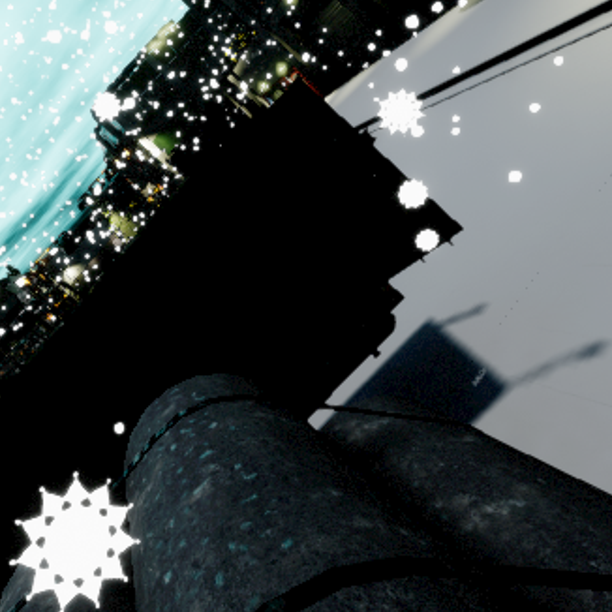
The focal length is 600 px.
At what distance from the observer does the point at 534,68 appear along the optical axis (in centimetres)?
1159

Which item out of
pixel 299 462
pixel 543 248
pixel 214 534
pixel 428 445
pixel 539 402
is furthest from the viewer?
pixel 543 248

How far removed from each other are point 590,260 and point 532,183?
2341 mm

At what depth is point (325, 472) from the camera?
5.59 feet

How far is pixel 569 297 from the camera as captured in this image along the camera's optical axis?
655 centimetres

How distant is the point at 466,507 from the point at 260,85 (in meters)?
36.7

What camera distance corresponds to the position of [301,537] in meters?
1.34

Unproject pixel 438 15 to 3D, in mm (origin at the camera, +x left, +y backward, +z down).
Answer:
(-4661, -21908, -10562)

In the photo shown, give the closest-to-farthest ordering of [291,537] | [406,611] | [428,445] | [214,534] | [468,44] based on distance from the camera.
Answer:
1. [406,611]
2. [291,537]
3. [214,534]
4. [428,445]
5. [468,44]

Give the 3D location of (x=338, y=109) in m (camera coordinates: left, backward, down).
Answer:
(-1.26, -24.99, -8.26)

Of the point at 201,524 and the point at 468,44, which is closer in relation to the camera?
the point at 201,524

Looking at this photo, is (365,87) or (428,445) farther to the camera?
(365,87)

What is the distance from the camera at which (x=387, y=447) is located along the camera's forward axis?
2618 mm

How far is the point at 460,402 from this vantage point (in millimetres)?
6720

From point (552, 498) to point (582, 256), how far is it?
5377 mm

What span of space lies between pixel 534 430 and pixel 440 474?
3.75 metres

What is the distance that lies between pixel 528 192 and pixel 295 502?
26.1 ft

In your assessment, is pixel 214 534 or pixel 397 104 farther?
pixel 397 104

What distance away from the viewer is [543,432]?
18.5 feet

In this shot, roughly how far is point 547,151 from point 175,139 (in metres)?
65.8

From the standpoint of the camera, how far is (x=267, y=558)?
1.31 metres

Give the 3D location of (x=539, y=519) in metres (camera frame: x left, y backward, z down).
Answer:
(-0.63, -1.92, 0.59)

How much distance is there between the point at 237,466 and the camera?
177cm
